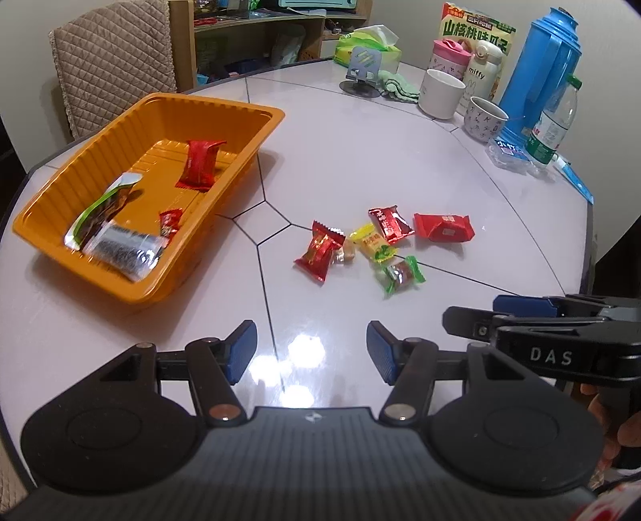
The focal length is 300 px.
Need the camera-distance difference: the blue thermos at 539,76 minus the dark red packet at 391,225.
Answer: 6.1 centimeters
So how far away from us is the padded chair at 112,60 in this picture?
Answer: 67.9 centimeters
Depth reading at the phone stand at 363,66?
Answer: 49.9 centimeters
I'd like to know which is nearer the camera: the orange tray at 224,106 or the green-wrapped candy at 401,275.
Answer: the green-wrapped candy
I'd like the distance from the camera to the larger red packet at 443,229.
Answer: 30.3 centimeters
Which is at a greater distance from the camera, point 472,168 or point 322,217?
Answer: point 472,168
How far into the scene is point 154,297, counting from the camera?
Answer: 23.2 centimeters
